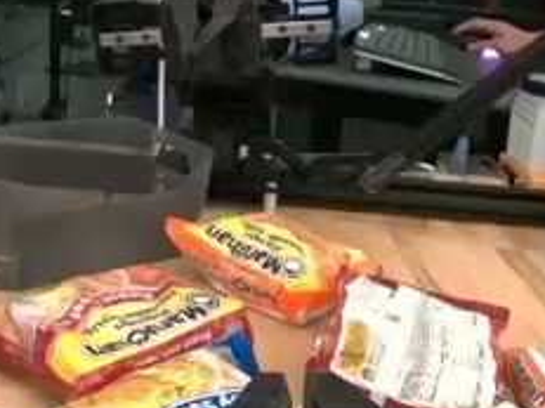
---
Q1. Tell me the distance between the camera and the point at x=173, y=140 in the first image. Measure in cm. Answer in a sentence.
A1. The scene depth at the point at x=173, y=140 in the first image is 67 cm.

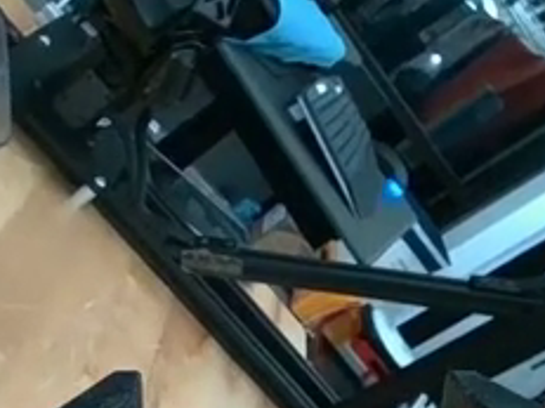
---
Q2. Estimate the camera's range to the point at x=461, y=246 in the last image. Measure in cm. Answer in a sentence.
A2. From where the picture was taken, the point at x=461, y=246 in the last image is about 364 cm away.

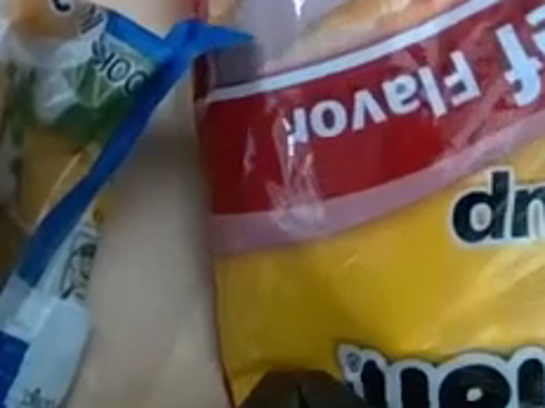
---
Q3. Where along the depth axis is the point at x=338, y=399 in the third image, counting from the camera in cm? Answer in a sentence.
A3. The point at x=338, y=399 in the third image sits 9 cm from the camera.

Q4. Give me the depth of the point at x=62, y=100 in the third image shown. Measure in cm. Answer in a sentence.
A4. Relative to the camera, the point at x=62, y=100 in the third image shown sits at a depth of 10 cm.

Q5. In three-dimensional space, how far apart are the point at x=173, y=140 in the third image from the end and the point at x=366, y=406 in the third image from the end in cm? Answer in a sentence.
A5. Going straight from the point at x=173, y=140 in the third image from the end to the point at x=366, y=406 in the third image from the end covers 59 cm.

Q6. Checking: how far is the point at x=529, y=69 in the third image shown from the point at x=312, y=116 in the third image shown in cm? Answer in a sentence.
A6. The vector from the point at x=529, y=69 in the third image shown to the point at x=312, y=116 in the third image shown has a length of 3 cm.

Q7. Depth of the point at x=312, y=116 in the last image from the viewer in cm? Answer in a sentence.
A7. The point at x=312, y=116 in the last image appears at a camera distance of 11 cm.

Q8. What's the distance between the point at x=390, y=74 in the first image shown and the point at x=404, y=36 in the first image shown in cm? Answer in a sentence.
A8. The segment joining the point at x=390, y=74 in the first image shown and the point at x=404, y=36 in the first image shown has a length of 24 cm.

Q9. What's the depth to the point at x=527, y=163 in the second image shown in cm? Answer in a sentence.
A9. The point at x=527, y=163 in the second image shown appears at a camera distance of 366 cm.

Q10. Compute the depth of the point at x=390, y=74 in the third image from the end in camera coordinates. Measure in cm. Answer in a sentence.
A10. The z-distance from the camera to the point at x=390, y=74 in the third image from the end is 120 cm.

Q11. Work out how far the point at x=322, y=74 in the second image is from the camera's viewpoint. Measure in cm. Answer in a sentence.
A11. From where the picture was taken, the point at x=322, y=74 in the second image is about 134 cm away.

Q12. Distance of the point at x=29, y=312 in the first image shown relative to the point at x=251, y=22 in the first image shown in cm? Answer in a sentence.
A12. The Euclidean distance from the point at x=251, y=22 in the first image shown to the point at x=29, y=312 in the first image shown measures 27 cm.

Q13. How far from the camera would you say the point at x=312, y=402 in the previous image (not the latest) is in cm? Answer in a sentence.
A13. The depth of the point at x=312, y=402 in the previous image (not the latest) is 69 cm.

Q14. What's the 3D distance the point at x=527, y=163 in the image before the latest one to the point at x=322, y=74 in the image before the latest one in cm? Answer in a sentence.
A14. The point at x=322, y=74 in the image before the latest one lies at a distance from the point at x=527, y=163 in the image before the latest one of about 257 cm.

